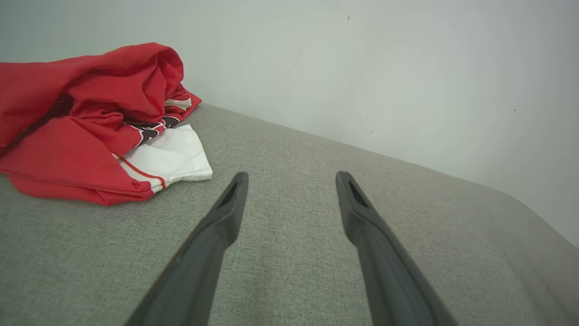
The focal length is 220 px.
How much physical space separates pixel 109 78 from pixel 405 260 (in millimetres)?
291

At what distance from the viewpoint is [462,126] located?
0.615 m

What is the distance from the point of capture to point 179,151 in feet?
0.856

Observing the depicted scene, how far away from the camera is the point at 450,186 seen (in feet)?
1.432

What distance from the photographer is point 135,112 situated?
9.71 inches

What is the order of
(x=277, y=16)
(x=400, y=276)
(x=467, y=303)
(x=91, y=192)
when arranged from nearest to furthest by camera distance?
(x=400, y=276) → (x=91, y=192) → (x=467, y=303) → (x=277, y=16)

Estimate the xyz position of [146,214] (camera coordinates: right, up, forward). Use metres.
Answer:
(-0.122, -0.050, 0.190)

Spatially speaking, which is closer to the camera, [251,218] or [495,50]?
[251,218]

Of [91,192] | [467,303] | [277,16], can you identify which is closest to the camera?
[91,192]

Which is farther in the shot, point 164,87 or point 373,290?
point 164,87

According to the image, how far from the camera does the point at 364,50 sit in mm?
526

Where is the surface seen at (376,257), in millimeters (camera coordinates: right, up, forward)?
(26, -30, 66)

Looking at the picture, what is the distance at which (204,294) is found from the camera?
6.3 centimetres

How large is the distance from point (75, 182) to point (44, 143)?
5.1 centimetres

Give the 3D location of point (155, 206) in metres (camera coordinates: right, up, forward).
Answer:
(-0.119, -0.045, 0.198)

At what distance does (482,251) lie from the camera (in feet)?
0.918

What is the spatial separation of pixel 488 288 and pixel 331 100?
472mm

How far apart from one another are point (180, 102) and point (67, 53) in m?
0.477

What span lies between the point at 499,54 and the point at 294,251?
70.3 cm

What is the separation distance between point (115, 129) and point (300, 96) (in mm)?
432

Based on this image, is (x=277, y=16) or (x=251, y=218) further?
(x=277, y=16)

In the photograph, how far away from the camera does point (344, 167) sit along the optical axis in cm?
34.9

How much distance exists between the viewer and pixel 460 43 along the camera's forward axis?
1.695 ft
